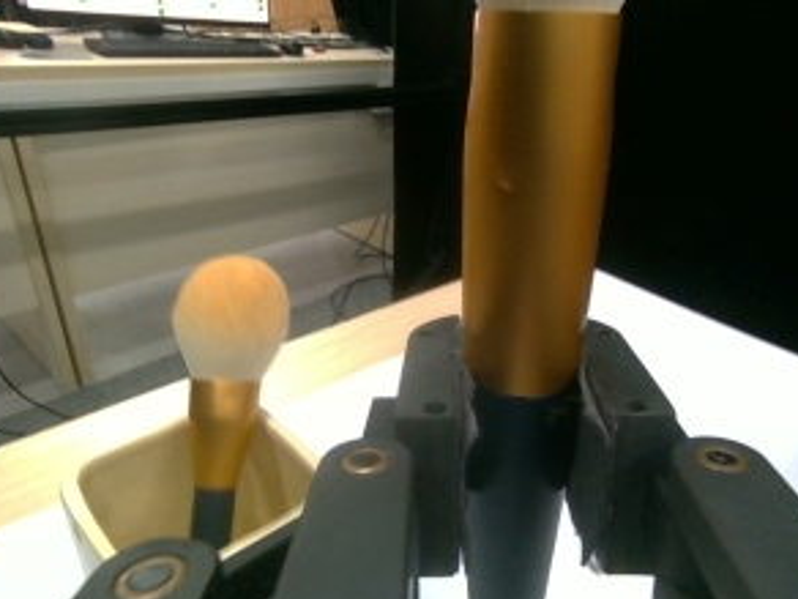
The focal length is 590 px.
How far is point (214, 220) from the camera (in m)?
1.508
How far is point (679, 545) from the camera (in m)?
0.067
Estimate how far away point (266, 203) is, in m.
1.607
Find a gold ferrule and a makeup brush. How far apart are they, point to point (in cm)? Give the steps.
Gold ferrule: at (539, 118), depth ≈ 7.1 cm
Makeup brush: at (230, 313), depth ≈ 23.5 cm
Offset in the image plane ≈ 10.0 cm
Depth offset = 23.5 - 7.1 = 16.4 cm
Total distance = √(offset in the image plane² + depth offset²) = √(10.0² + 16.4²) = 19.2 cm
